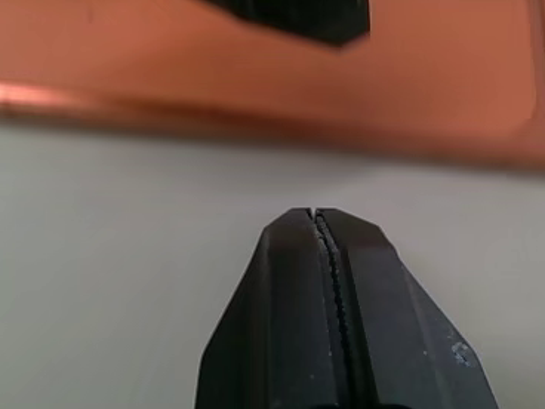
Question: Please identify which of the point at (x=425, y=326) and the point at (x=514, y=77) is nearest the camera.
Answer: the point at (x=425, y=326)

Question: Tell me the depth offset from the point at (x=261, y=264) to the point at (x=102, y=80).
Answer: 1 in

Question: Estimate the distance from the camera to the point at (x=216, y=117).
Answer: 4 in

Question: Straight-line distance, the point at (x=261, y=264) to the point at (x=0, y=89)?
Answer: 2 in

